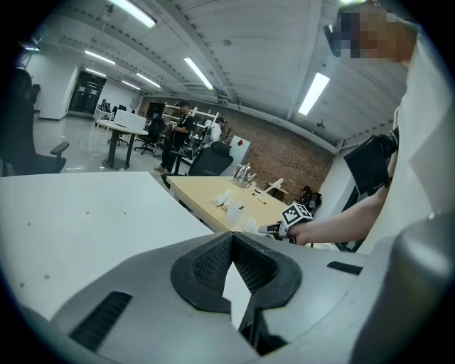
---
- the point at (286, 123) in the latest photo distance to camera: 2.8 m.
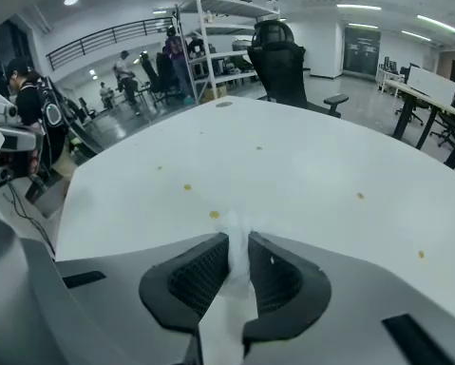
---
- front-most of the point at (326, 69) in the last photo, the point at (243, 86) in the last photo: The point at (243, 86) in the last photo.
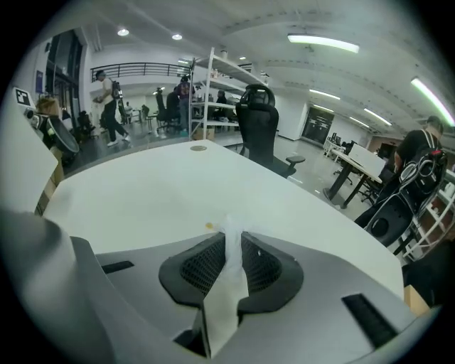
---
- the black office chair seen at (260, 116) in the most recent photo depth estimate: 0.6 m.
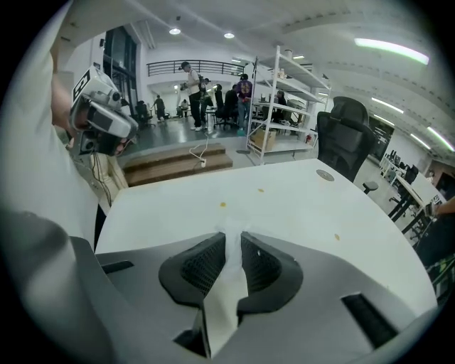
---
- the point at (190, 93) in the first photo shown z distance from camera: 3.6 m.
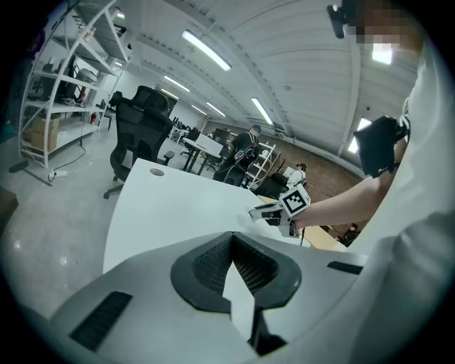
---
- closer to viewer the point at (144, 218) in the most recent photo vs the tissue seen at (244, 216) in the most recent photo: The point at (144, 218) in the most recent photo.
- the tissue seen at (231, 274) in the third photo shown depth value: 0.1 m.
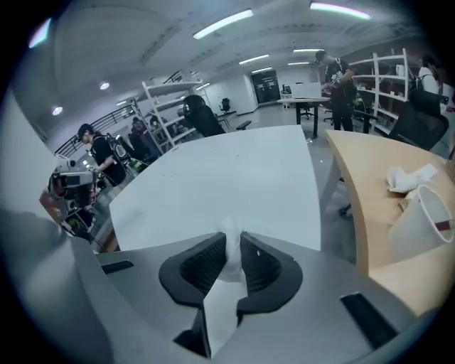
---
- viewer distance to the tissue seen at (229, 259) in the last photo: 0.1 m.
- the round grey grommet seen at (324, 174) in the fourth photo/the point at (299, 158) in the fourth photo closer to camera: The round grey grommet seen at (324, 174) in the fourth photo.
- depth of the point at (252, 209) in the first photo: 0.6 m.
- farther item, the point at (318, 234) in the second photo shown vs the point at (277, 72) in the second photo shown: The point at (277, 72) in the second photo shown.
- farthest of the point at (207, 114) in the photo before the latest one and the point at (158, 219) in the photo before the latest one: The point at (207, 114) in the photo before the latest one.
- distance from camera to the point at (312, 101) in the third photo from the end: 2.1 m.
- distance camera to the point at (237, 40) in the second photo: 1.9 m.
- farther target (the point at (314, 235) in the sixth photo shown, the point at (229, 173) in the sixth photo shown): The point at (229, 173) in the sixth photo shown.
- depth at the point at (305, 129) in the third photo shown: 5.0 m.
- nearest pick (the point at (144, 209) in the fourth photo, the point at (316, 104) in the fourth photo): The point at (144, 209) in the fourth photo.
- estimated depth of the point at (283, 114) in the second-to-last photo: 2.9 m.
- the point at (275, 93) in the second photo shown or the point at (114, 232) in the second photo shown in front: The point at (114, 232) in the second photo shown.
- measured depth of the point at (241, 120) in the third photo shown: 0.8 m.
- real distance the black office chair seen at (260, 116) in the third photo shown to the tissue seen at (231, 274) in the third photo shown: 0.8 m.
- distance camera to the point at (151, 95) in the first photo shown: 3.7 m.
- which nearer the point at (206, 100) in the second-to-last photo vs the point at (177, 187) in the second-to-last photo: The point at (177, 187) in the second-to-last photo.
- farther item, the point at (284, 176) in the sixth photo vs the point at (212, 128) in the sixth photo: The point at (212, 128) in the sixth photo.
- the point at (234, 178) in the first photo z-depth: 1.1 m.
